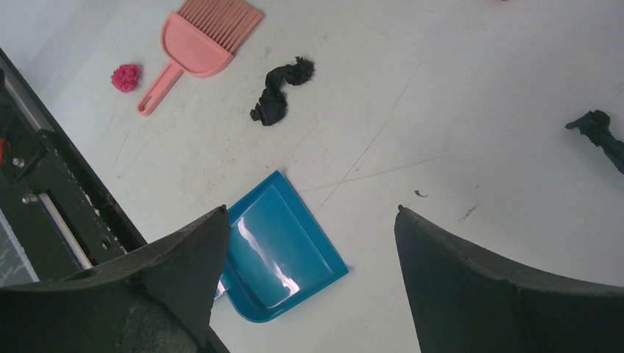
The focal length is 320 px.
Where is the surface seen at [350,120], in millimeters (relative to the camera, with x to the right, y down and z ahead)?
(38, -59, 334)

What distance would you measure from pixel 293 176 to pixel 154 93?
8.93 inches

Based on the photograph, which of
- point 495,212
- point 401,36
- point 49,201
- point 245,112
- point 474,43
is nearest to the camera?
point 495,212

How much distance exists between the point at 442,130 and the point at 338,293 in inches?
7.38

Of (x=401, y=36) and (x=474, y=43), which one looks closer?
(x=474, y=43)

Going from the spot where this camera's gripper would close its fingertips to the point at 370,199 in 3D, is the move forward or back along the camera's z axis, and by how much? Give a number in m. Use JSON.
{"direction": "forward", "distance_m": 0.165}

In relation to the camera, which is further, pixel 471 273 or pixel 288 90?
pixel 288 90

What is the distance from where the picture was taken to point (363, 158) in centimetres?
32.3

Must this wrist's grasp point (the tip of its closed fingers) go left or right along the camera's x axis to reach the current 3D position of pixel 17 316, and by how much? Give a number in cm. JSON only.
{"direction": "left", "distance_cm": 4.1}

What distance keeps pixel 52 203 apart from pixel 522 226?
1.837 feet

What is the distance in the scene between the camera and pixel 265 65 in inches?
14.71

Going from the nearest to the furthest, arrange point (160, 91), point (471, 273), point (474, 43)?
point (471, 273) → point (474, 43) → point (160, 91)

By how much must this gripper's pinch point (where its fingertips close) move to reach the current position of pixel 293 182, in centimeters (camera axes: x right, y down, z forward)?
(-2.0, -1.0, 19.0)

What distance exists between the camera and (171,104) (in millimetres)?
402

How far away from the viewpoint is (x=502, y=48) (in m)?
0.30

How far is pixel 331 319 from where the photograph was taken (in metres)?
0.31

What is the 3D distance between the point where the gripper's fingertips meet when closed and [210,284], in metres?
0.05

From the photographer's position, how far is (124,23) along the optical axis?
450 mm

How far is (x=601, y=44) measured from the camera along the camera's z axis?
0.923 feet

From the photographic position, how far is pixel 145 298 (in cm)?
7.4

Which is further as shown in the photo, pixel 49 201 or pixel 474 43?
pixel 49 201

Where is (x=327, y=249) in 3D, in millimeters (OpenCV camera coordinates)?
(13, 73, 316)

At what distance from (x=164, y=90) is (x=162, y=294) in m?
0.38

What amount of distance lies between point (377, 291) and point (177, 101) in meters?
0.33

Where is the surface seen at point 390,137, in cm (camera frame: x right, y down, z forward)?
(7.6, -4.0, 31.9)

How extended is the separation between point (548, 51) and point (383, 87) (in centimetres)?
15.3

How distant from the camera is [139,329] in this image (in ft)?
0.23
